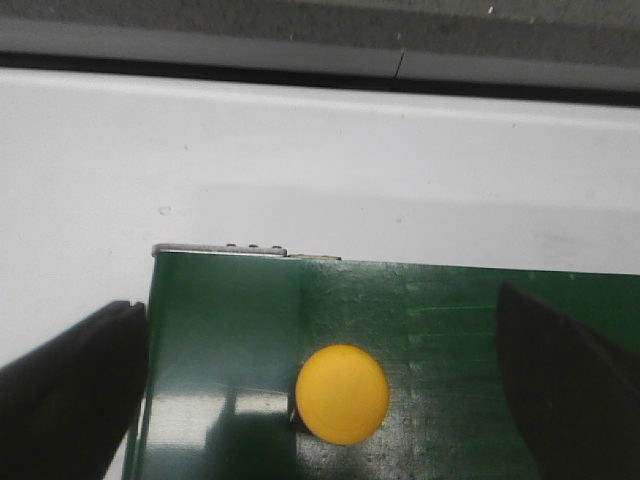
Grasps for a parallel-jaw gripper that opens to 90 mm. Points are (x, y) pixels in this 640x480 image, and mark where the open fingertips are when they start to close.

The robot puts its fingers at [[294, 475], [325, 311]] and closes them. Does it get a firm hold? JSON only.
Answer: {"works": true}

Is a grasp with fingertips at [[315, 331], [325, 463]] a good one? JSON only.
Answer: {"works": true}

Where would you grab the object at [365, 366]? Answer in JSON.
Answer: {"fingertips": [[317, 328], [358, 464]]}

